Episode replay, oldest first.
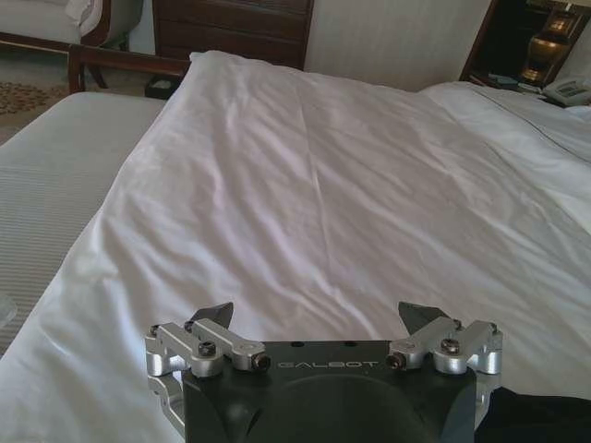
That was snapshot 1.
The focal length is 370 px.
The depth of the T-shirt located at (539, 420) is 1.4 ft.
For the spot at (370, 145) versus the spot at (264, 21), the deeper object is the spot at (264, 21).
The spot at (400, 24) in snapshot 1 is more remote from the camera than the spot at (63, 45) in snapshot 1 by 2.4 ft.
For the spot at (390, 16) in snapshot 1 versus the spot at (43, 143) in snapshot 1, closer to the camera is the spot at (43, 143) in snapshot 1.
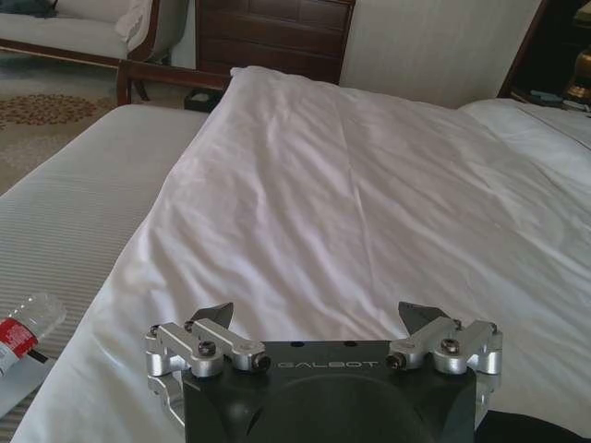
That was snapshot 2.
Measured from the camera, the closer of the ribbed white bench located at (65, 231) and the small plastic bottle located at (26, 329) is the small plastic bottle.
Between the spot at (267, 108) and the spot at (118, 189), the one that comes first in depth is the spot at (118, 189).
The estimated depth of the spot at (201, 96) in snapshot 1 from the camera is 3.6 ft.
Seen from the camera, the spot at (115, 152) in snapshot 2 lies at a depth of 3.7 ft.
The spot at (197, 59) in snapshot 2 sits 9.4 ft from the camera.
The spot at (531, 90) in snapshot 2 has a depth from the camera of 7.3 ft.
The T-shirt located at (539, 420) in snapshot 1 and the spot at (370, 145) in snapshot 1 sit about 2.4 ft from each other.
